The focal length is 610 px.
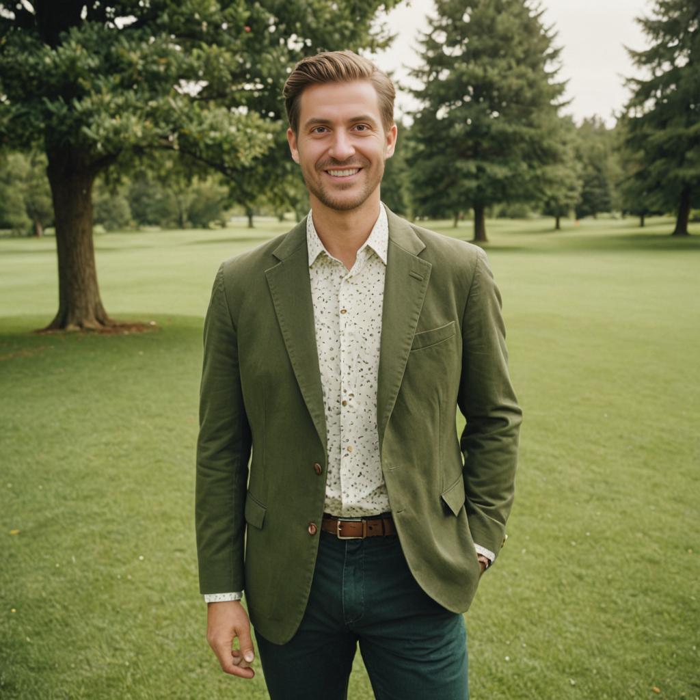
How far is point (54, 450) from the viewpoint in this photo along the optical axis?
6.59 metres

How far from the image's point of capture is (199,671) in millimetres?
3438

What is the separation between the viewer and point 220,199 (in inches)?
543

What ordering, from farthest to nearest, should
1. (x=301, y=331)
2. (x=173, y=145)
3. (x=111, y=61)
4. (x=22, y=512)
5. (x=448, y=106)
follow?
(x=448, y=106) → (x=173, y=145) → (x=111, y=61) → (x=22, y=512) → (x=301, y=331)

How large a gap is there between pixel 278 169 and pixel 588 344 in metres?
6.99

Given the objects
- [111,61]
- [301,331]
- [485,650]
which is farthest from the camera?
[111,61]

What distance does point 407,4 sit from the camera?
1177 centimetres

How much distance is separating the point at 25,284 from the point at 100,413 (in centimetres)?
1983

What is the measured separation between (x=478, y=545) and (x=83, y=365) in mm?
9566

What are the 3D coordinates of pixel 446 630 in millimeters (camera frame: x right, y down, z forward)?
(311, 908, 1963)

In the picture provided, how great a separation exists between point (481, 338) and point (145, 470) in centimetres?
491

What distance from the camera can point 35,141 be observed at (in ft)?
36.6

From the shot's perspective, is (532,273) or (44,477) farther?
(532,273)

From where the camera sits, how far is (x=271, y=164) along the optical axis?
39.1ft

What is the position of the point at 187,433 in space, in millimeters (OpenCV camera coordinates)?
(-1901, 981, 7105)

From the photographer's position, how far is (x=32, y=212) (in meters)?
71.6

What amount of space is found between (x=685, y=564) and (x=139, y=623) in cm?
380

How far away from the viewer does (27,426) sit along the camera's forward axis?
24.0 ft

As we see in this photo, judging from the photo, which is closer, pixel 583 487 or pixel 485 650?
pixel 485 650

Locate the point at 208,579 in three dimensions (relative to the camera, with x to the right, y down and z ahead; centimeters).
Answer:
(-47, 76, 200)

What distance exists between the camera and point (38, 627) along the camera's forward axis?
3.79 meters

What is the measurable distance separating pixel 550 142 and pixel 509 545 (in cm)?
4416

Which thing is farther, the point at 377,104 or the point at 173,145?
the point at 173,145
